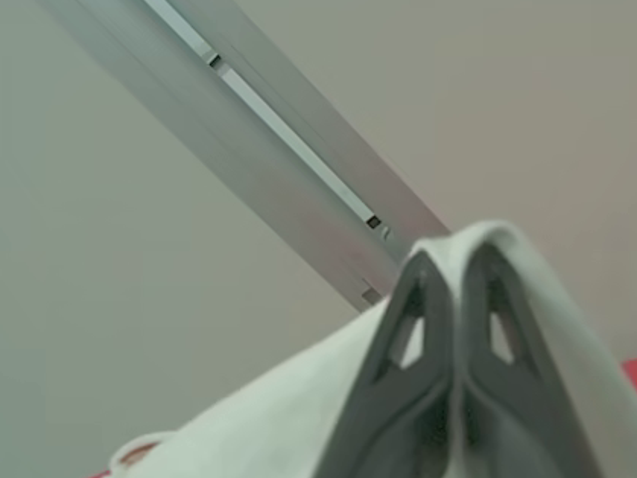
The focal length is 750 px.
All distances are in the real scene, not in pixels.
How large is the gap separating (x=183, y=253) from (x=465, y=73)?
206 millimetres

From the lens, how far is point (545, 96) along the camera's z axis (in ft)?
1.170

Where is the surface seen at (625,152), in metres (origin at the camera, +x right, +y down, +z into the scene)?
(0.152, -0.043, 0.355)

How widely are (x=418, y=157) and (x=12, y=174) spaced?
25.3 centimetres

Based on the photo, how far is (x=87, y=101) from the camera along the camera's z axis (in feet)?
1.464

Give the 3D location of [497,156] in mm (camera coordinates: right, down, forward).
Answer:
(93, -43, 380)

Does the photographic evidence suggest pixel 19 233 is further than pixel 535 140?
Yes

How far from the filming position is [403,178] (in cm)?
40.6

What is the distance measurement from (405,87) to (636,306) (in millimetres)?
173

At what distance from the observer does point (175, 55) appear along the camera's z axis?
16.42 inches

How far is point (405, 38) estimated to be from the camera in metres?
0.370

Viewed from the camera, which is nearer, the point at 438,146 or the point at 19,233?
the point at 438,146

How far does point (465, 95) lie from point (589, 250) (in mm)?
106

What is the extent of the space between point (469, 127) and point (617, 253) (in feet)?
0.341

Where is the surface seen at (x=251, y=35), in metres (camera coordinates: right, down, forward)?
(-0.034, -0.107, 0.399)

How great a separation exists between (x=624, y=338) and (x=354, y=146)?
0.184m

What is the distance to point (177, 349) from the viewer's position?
50.7cm

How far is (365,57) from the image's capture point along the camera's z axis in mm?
383

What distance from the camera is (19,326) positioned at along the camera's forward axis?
0.547 m

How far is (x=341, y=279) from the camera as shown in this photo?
440 millimetres
